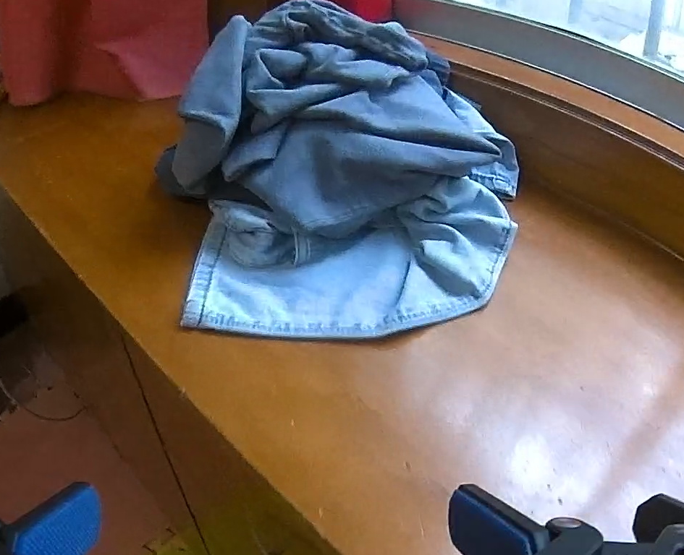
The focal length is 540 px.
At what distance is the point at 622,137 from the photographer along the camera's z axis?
1.440ft

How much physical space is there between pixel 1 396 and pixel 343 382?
1151mm

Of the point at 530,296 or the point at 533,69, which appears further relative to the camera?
the point at 533,69

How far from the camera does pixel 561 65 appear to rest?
562 millimetres

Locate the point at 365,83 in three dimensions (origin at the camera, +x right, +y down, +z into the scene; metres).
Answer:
(0.021, -0.151, 0.397)

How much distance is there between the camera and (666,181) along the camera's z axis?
0.42 meters

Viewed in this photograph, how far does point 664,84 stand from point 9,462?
1.36m

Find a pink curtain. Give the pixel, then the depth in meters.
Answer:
(103,4), 0.652 meters

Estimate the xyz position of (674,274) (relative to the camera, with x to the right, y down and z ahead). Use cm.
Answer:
(30.7, -1.3, 42.4)

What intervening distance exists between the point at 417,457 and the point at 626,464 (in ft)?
0.43

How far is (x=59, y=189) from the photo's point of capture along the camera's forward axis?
50.0 centimetres

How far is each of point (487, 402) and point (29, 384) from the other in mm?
1231

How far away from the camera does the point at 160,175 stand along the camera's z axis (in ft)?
1.58

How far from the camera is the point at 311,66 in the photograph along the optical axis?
39.9 centimetres

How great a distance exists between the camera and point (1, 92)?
30.38 inches

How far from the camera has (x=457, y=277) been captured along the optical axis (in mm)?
374

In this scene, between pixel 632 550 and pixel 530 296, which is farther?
pixel 530 296

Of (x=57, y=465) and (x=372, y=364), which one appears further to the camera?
(x=57, y=465)
